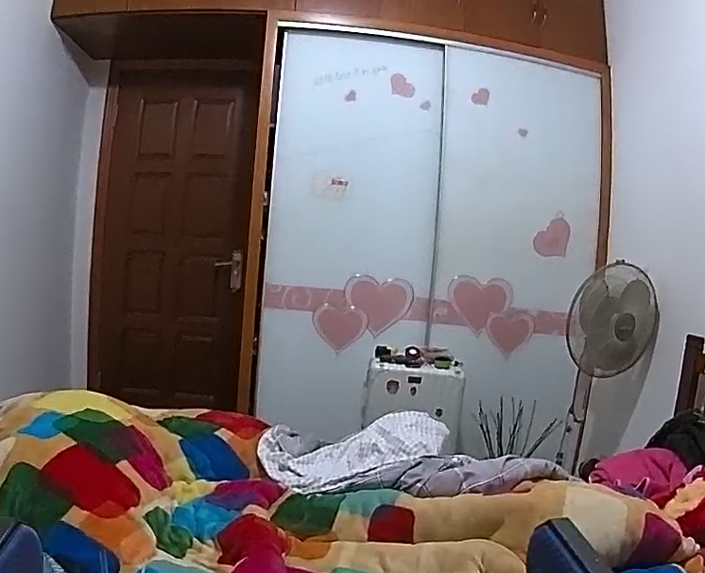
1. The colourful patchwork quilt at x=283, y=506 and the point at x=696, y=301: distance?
157 cm
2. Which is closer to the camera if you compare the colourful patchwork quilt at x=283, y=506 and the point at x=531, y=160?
the colourful patchwork quilt at x=283, y=506
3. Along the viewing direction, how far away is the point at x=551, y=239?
244 cm
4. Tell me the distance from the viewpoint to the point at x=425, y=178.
240 cm
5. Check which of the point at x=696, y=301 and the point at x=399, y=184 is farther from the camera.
the point at x=399, y=184
